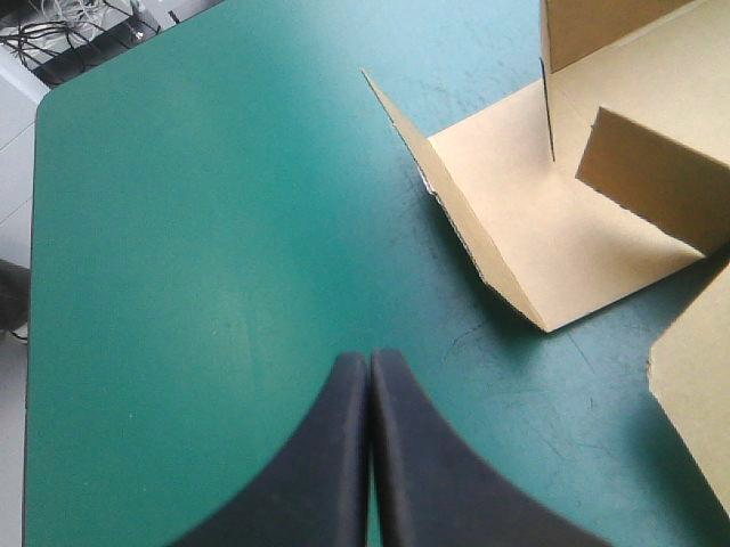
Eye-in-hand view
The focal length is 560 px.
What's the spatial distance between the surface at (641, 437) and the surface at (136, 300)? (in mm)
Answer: 379 mm
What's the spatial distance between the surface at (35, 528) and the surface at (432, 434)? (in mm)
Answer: 432 mm
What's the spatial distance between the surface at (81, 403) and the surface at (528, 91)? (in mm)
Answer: 422 mm
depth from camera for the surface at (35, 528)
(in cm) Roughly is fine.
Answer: 40 cm
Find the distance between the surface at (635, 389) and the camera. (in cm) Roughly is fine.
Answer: 33 cm
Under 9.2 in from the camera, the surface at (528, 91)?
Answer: No
